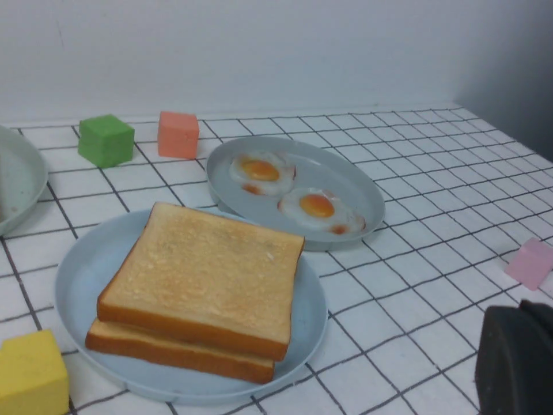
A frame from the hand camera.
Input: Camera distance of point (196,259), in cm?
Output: Depth: 37.6 cm.
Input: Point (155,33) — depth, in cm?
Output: Point (155,33) sits about 57.1 cm away.
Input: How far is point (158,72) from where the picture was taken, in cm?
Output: The depth is 60.1 cm.
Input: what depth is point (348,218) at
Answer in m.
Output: I'd say 0.560 m.
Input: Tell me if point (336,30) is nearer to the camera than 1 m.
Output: Yes.
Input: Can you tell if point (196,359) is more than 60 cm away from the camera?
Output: No.
